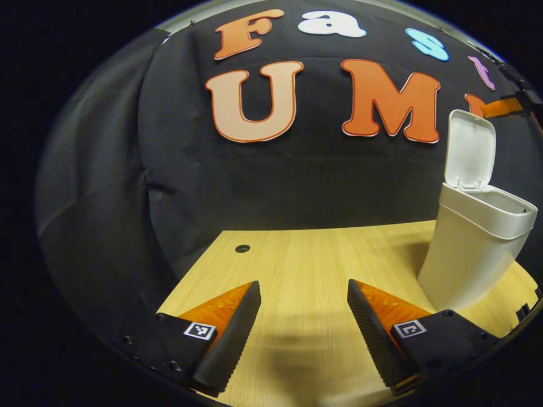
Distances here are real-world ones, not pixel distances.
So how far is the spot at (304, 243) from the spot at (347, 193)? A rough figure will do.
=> 257 mm
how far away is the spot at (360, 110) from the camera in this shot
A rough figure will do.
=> 429 mm
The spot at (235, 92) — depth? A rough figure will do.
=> 470 mm
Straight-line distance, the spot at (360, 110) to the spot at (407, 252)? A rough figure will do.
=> 554 mm
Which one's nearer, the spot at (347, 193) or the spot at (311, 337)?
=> the spot at (311, 337)
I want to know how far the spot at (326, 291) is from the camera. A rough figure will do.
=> 403 mm
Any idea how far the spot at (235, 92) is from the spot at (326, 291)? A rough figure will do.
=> 715 mm
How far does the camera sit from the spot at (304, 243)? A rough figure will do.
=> 628 mm
